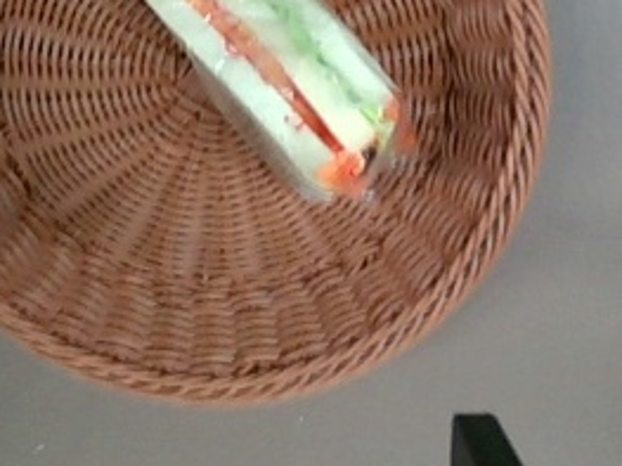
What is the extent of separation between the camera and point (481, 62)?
406 millimetres

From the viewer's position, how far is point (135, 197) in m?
0.45

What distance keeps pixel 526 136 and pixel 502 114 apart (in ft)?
0.05

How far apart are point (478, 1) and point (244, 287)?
0.18m

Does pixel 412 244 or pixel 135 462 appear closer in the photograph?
pixel 412 244

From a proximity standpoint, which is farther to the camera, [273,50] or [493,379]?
[493,379]

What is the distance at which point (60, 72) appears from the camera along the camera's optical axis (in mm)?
427

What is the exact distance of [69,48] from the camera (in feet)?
1.38

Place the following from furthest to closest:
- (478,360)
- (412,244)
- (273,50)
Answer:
(478,360)
(412,244)
(273,50)

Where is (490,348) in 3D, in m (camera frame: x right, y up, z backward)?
(0.095, -0.060, -0.493)

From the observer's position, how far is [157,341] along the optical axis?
1.474 feet

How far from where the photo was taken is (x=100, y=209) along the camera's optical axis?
0.45 m

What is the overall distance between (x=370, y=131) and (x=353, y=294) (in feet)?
0.47

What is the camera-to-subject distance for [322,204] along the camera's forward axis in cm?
44.7

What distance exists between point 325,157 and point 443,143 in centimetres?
12.6

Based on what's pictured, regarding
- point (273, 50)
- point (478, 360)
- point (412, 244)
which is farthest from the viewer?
point (478, 360)

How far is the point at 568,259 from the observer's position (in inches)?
18.79

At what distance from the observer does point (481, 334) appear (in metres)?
0.49

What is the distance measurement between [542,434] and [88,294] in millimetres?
253

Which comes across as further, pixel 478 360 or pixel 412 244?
pixel 478 360

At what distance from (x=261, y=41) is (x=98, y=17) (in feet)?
0.37

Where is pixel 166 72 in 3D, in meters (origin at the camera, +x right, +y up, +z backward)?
(-0.068, 0.076, -0.425)

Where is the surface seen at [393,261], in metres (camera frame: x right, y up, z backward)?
(0.040, -0.013, -0.443)
